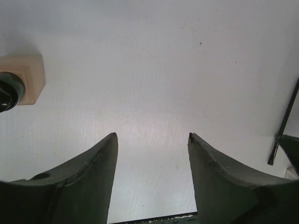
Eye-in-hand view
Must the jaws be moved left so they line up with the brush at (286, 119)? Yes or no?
no
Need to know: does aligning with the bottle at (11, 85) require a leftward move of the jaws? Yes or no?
yes
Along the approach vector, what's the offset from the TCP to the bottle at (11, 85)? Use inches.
0.6 in
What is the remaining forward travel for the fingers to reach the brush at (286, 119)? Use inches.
5.6 in
